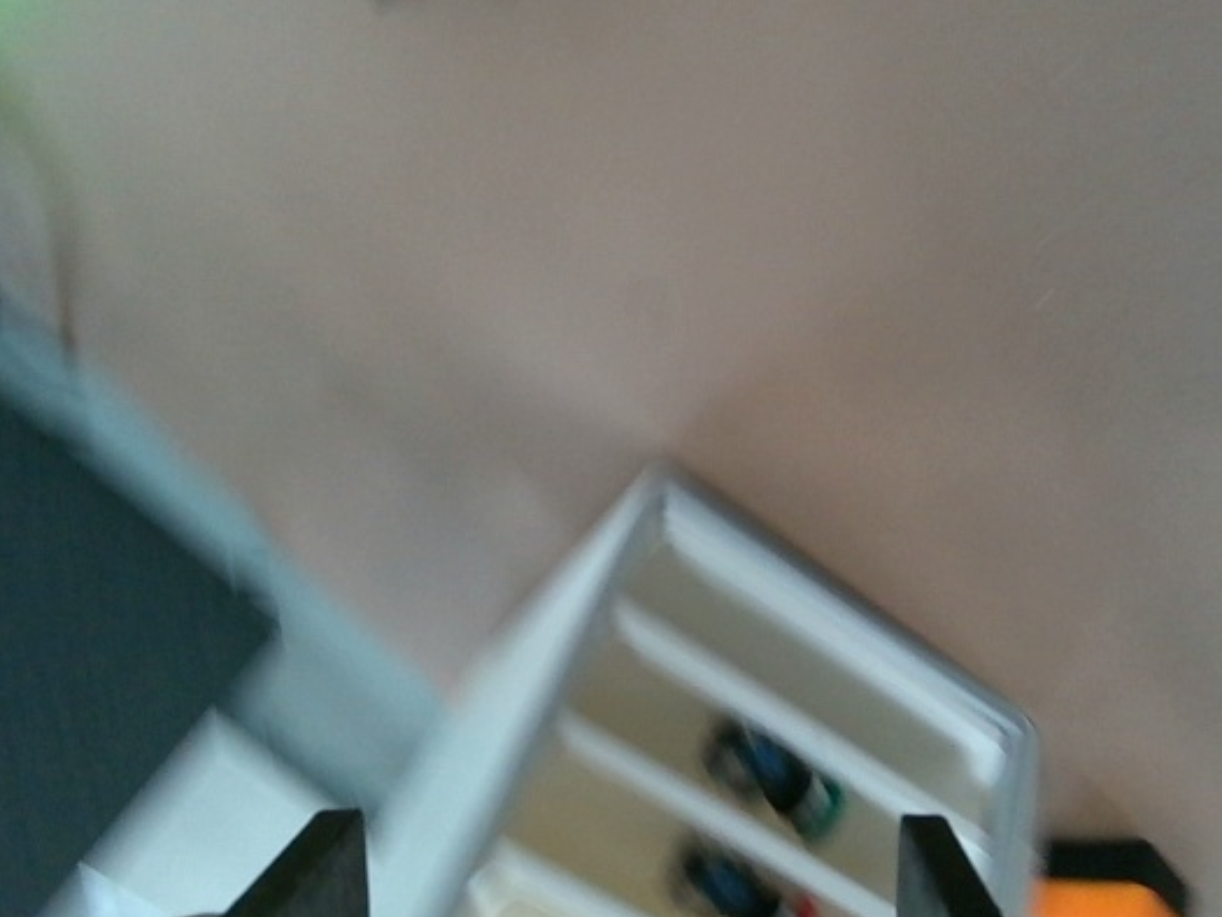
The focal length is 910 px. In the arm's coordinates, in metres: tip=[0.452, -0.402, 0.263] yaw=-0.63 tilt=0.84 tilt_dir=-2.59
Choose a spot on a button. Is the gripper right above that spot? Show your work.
Button: at (757, 904)
Where the gripper would land: (940, 175)
Error right in the image: about 0.002 m
Error up in the image: about -0.308 m
Image right, in the arm's axes = (cos(yaw), sin(yaw)) = (cos(-0.63), sin(-0.63)) = (0.808, -0.589)
Image up, in the arm's axes = (-sin(yaw), cos(yaw)) = (0.589, 0.808)
Move = error right * image right + error up * image up = 0.002 * (0.808, -0.589) + (-0.308) * (0.589, 0.808) = (-0.180, -0.250) m
New position = tip + move = (0.452, -0.402) + (-0.180, -0.250) = (0.272, -0.652) m
Distance to move = sqrt((-0.180)^2 + (-0.250)^2) = 0.308 m
Lined up (within 0.02 m)? 0.308 >= 0.02, so no
